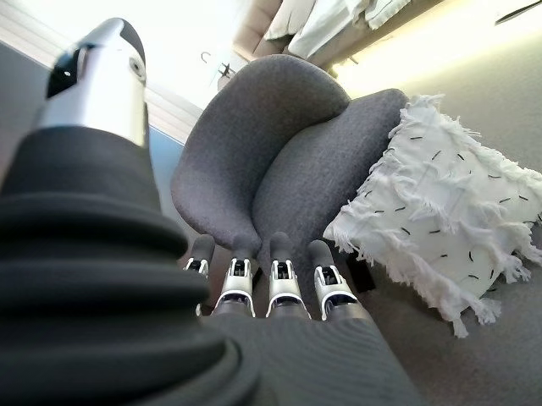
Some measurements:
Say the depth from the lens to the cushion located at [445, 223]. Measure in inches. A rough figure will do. That's 22 inches.
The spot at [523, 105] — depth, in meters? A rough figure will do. Looks like 0.79 meters.
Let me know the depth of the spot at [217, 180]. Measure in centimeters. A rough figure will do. 118 centimeters or so.
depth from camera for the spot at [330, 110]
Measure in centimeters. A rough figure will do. 91 centimeters, roughly.
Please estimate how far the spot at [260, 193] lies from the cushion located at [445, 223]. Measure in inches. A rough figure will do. It's about 27 inches.
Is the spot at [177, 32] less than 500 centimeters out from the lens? yes
